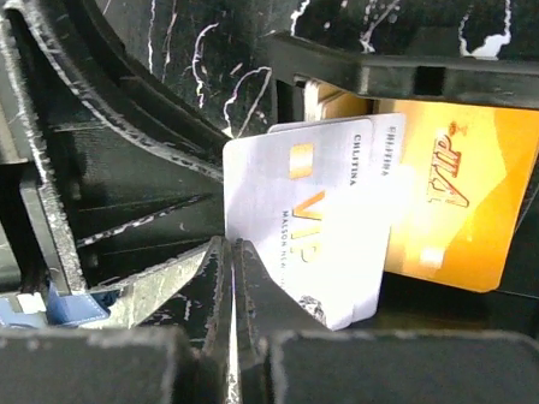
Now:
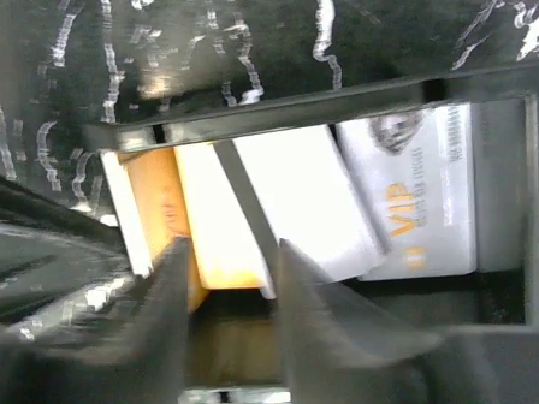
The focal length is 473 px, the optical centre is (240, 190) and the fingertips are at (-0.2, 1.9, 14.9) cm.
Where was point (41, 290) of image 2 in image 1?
[184, 230]
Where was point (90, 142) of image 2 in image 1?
[270, 61]
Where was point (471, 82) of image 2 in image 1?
out of view
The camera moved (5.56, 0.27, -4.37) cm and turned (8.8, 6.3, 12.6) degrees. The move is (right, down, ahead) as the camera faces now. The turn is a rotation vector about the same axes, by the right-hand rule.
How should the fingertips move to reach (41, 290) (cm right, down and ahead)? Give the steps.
In image 1: (184, 230)
Lens distortion: small
With the camera's turn undone = (184, 230) rotated by (-8.8, -6.3, -12.6) degrees = (147, 323)
Shift in x = 147 - 41 = 106 px
Pixels from centre = 147 - 240 = -93 px
Depth = (focal length × move right - pixels from centre × move ahead) / shift = (473 × 5.56 - (-93) × (-4.37)) / 106 = (2629.88 - 406.41) / 106 = 2223.47 / 106 = 21.0 cm
Right of the camera = (x - centre x) × depth / focal length = (41 - 240) × 21.0 / 473 = -8.8 cm
Down from the camera = (y - centre y) × depth / focal length = (290 - 190) × 21.0 / 473 = 4.4 cm
From the fingertips = (right, down, depth) - fingertips = (-8.8, 4.4, 21.0) - (-0.2, 1.9, 14.9) = (-8.6, 2.5, 6.1) cm
Between the fingers? no
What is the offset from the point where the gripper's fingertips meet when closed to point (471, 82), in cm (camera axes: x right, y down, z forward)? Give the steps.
In image 1: out of view, so can't triangulate
Estimated depth ≈ 13.6 cm
Right of the camera = (x - centre x) × depth / focal length = (471 - 240) × 13.6 / 473 = 6.6 cm
Down from the camera = (y - centre y) × depth / focal length = (82 - 190) × 13.6 / 473 = -3.1 cm
From the fingertips = (right, down, depth) - fingertips = (6.6, -3.1, 13.6) - (-0.2, 1.9, 14.9) = (6.8, -5.0, -1.3) cm
Between the fingers? no
